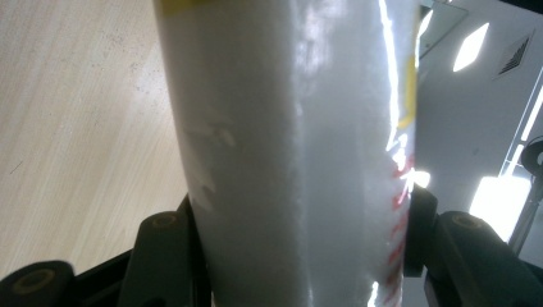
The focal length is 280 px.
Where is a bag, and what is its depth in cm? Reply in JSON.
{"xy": [288, 154], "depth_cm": 5.5}
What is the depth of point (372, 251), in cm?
6.6
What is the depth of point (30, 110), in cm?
15.5
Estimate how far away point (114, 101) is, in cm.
21.6
